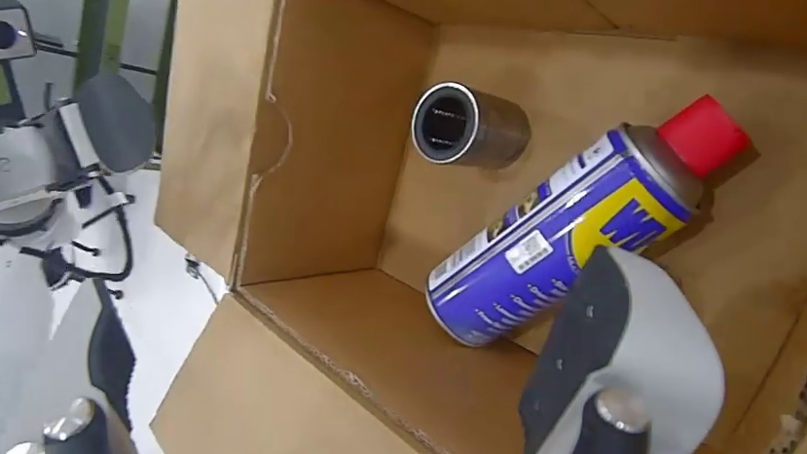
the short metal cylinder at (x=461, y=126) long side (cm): 8
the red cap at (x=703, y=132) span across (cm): 3
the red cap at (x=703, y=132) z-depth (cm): 22
